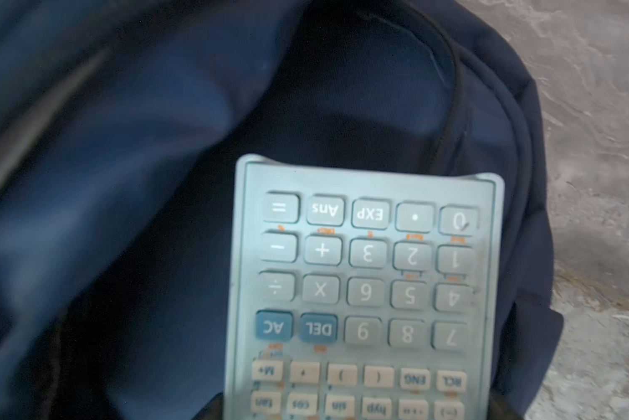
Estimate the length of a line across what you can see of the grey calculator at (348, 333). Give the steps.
Real span: about 8.7 cm
Opposite edges: (227, 327), (492, 342)
Apparent span = sqrt((492 - 227)^2 + (342 - 327)^2) = 265 px
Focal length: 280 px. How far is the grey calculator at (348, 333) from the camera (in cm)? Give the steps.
Depth = focal length * real span / apparent span = 280 * 8.7 / 265 = 9.2 cm
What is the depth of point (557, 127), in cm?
20.3
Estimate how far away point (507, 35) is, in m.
0.219
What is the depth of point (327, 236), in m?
0.092
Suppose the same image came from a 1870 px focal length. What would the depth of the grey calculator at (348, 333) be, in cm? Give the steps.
Depth = focal length * real span / apparent span = 1870 * 8.7 / 265 = 61.4 cm
